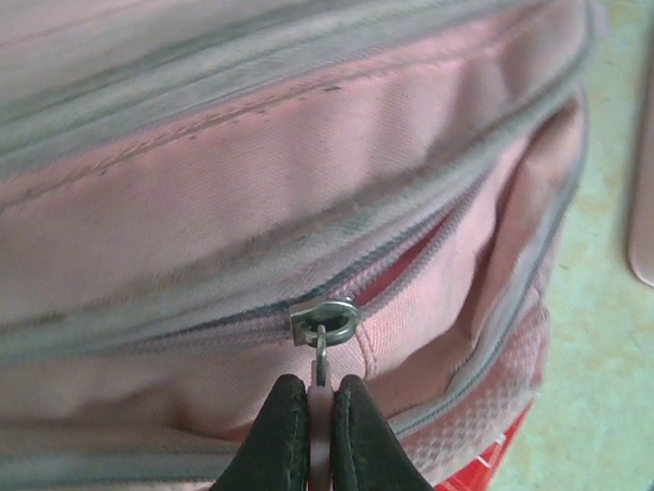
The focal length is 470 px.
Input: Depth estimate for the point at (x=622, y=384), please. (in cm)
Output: 29.0 cm or so.
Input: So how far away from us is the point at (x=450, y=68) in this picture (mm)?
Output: That's 280 mm.
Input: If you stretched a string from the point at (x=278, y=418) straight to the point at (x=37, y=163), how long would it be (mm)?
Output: Just about 190 mm.
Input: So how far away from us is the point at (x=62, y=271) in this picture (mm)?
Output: Depth: 199 mm.
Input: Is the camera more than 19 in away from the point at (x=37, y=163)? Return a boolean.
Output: false
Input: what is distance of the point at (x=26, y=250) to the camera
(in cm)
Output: About 19.9 cm.
